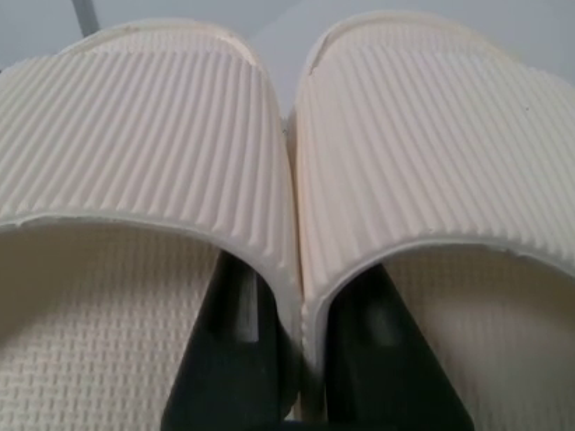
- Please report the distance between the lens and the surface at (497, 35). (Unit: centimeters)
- 45.0 cm
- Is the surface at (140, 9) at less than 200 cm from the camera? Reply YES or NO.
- YES
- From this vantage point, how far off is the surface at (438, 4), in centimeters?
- 46.8 cm
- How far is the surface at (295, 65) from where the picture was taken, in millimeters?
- 410 mm
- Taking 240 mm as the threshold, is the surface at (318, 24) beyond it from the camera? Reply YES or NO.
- YES
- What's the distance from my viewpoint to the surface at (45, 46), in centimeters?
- 96.3 cm
